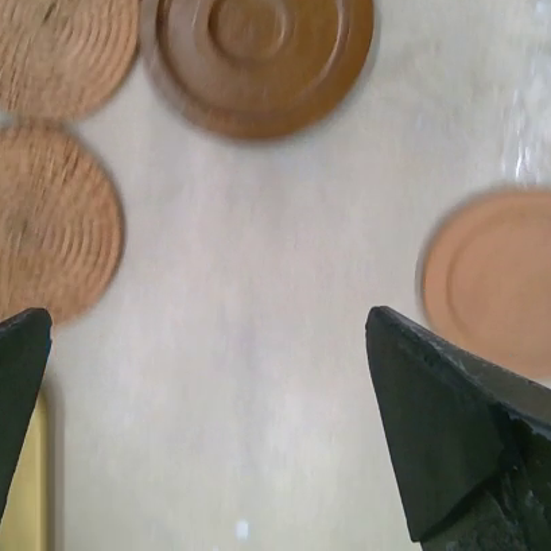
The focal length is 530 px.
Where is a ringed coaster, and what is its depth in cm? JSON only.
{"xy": [257, 26], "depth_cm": 24.5}
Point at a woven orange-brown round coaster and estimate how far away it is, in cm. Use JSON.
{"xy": [27, 221], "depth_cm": 27.1}
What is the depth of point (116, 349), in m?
0.273
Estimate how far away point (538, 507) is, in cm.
6.7
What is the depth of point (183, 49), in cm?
24.9
